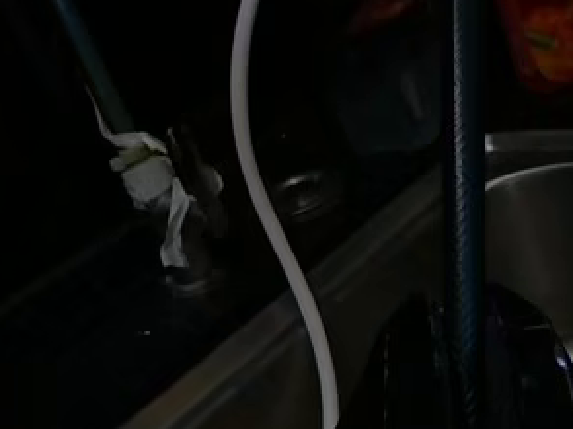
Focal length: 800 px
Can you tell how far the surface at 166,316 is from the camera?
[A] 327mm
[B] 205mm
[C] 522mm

C

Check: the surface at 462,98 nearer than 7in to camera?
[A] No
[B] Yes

B

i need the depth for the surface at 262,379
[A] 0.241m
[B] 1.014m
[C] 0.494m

C

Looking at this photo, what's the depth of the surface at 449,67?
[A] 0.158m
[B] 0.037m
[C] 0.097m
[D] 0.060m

C

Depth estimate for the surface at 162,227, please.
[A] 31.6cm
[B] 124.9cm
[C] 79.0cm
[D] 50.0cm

D

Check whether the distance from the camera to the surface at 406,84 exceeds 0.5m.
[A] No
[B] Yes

B

